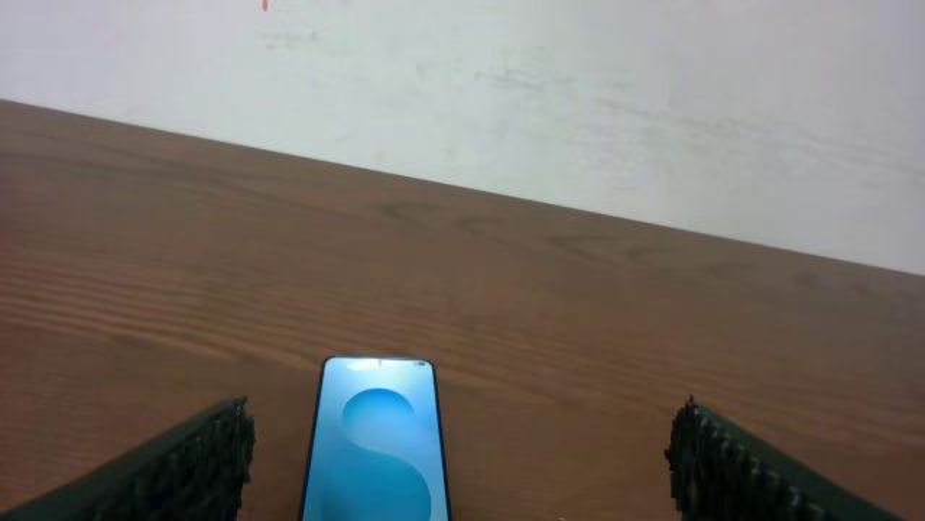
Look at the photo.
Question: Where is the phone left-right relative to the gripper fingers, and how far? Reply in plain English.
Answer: The left/right displacement of the phone relative to the tool tip is 1.9 inches left.

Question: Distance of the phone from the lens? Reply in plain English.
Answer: Relative to the camera, the phone sits at a depth of 10.1 inches.

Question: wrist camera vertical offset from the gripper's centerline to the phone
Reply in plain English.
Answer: In the end effector frame, the vertical misalignment between the approach axis and the phone is 5.5 inches down.

